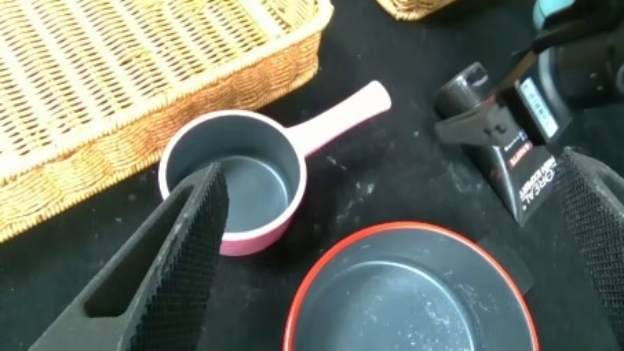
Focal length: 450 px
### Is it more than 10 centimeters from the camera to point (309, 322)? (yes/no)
yes

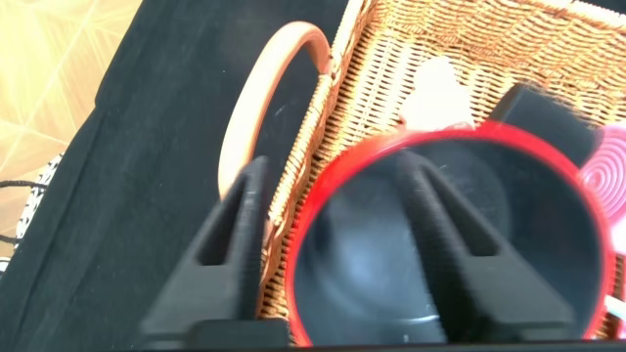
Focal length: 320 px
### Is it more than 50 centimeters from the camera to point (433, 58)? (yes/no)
no

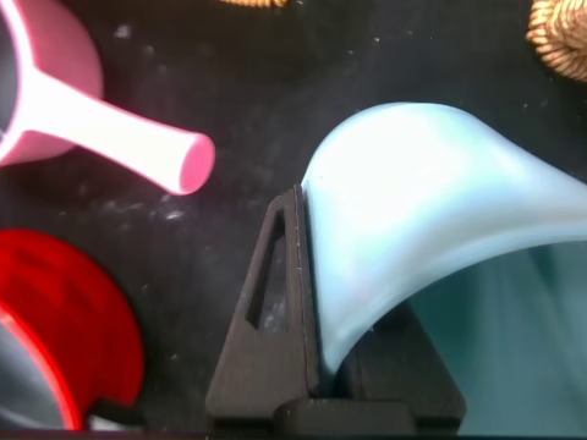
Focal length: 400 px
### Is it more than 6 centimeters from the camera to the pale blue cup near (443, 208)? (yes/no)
yes

